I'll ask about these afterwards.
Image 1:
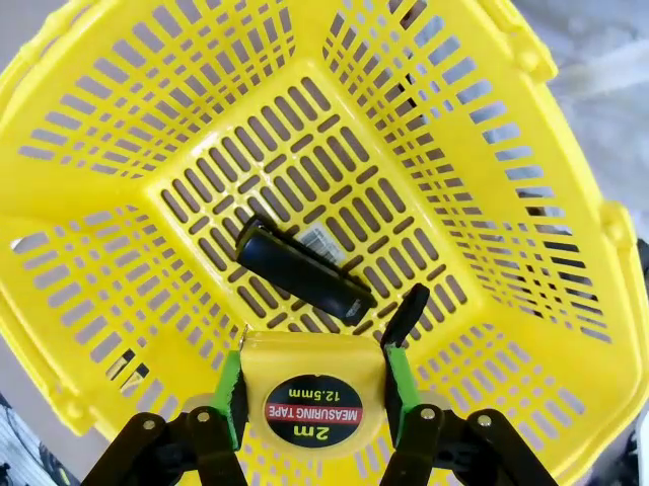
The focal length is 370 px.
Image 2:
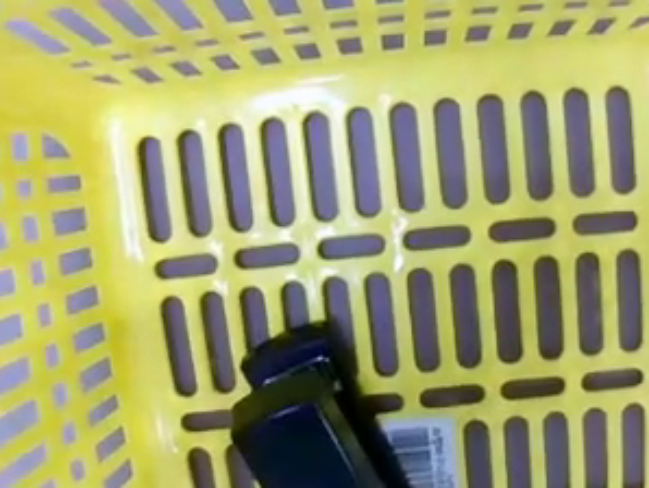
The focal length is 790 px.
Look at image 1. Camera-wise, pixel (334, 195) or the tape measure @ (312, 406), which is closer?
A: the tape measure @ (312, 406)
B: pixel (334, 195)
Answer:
A
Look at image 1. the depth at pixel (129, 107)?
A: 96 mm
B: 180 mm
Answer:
B
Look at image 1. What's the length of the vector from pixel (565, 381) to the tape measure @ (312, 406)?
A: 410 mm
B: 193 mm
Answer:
B
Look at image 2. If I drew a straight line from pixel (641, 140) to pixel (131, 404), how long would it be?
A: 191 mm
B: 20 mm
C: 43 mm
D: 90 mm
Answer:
A
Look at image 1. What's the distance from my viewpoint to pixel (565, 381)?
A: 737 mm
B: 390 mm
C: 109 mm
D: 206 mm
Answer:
D
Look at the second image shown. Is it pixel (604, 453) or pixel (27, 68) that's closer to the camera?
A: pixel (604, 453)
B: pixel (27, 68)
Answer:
B
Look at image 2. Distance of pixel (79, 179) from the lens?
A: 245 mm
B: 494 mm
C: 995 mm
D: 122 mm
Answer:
A
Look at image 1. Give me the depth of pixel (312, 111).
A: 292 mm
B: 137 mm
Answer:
A
